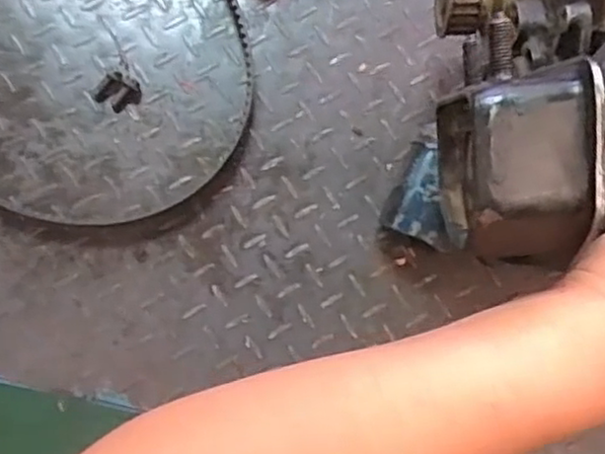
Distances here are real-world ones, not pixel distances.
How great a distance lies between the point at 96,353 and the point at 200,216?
6.23 inches

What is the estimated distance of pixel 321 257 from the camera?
2.079ft

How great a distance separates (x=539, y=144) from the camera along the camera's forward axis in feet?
0.884

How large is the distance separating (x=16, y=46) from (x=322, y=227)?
1.121ft

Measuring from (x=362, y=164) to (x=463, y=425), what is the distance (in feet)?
1.306

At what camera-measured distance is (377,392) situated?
275 millimetres

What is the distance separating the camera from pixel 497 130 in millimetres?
269

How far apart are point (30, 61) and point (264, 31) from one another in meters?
0.229

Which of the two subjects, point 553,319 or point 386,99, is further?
point 386,99

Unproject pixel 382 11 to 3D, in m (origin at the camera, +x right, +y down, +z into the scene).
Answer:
(0.078, -0.210, 0.671)

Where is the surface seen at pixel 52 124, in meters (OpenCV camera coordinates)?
(-0.237, -0.097, 0.629)

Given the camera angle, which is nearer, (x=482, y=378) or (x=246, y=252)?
(x=482, y=378)

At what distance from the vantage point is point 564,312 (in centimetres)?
29.6

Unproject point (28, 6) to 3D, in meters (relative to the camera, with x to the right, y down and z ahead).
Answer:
(-0.266, -0.214, 0.645)

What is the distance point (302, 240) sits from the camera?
0.634 meters

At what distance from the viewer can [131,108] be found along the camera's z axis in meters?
0.636

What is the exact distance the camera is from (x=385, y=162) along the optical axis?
64.7 centimetres

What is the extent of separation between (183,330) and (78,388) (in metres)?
0.105

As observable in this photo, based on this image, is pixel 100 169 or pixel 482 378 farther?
pixel 100 169

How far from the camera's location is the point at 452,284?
0.642m

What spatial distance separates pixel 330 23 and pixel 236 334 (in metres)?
0.312
